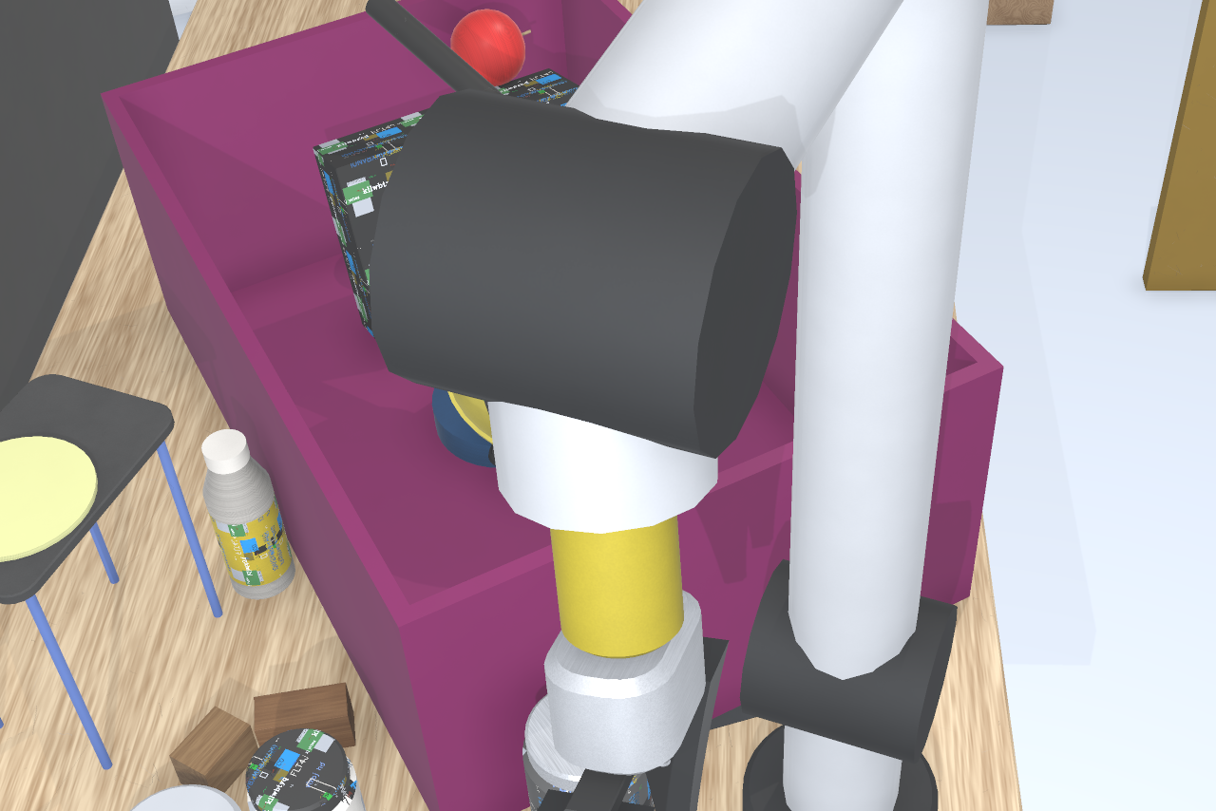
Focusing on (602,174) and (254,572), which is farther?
(254,572)

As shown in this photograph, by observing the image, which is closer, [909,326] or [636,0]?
[909,326]

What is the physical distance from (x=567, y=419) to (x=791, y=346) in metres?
0.799

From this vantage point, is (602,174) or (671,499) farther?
(671,499)

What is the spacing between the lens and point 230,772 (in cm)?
109.7

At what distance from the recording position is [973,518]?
3.676ft

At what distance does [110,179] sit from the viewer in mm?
1878

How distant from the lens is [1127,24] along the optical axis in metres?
3.224

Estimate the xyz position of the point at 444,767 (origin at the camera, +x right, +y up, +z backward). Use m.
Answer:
(-0.098, -0.216, -1.008)

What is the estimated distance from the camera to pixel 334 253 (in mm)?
1487

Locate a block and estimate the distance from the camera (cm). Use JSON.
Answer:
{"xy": [215, 751], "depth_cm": 108.4}

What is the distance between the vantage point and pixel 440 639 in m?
0.932

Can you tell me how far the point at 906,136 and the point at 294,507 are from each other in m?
0.608

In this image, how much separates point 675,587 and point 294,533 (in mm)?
703

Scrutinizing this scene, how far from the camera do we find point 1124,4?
128.91 inches

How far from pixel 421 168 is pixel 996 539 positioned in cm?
195.5

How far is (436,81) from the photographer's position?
1427 mm

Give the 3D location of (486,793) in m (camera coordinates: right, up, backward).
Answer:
(-0.075, -0.240, -1.047)
